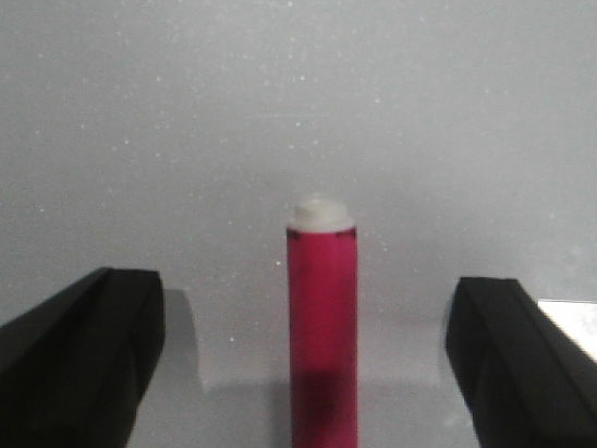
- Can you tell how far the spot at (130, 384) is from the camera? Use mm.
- That's 91 mm.
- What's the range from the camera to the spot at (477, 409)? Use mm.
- Roughly 94 mm from the viewpoint.
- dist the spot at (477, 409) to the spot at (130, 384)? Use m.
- Around 0.059 m.
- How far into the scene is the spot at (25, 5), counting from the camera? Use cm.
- It's roughly 12.3 cm from the lens.
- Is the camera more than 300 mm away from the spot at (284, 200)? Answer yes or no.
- No
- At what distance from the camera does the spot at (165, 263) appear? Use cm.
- That's 13.0 cm.
